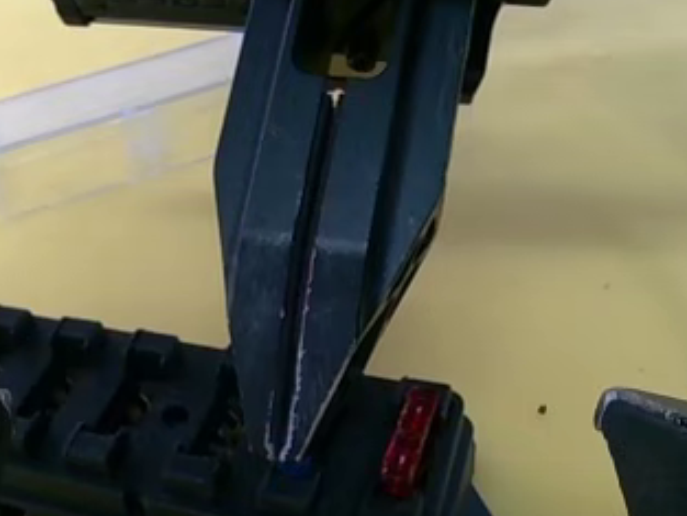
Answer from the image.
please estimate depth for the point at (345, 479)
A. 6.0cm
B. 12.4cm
B

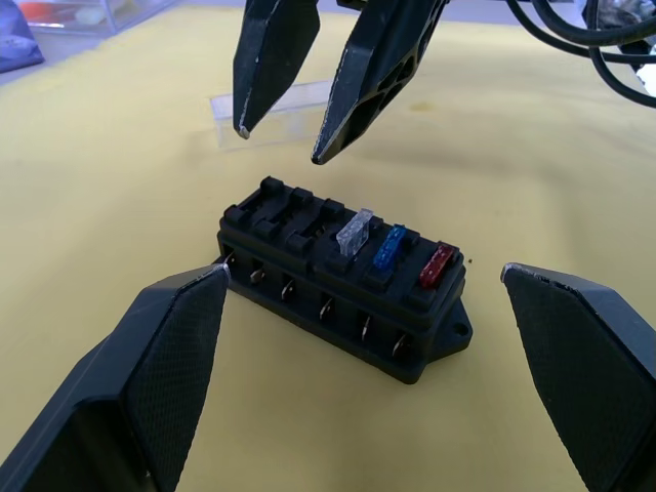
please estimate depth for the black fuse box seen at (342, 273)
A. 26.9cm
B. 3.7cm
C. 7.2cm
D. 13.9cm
D

